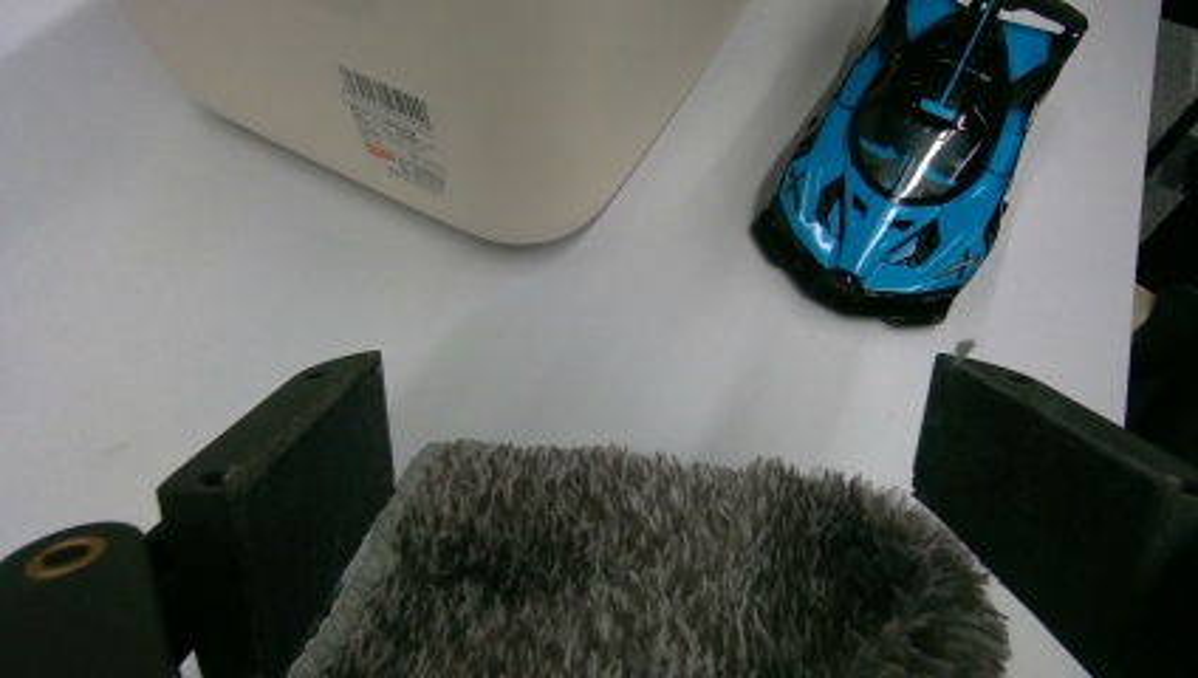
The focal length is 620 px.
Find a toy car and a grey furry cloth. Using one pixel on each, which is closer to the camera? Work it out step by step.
Toy car: pixel (874, 224), depth ≈ 18.9 cm
Grey furry cloth: pixel (555, 560), depth ≈ 11.7 cm
Depths: 11.7 < 18.9
Closer to the camera: grey furry cloth
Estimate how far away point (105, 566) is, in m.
0.057
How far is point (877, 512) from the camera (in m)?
0.111
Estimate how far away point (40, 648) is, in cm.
4.8
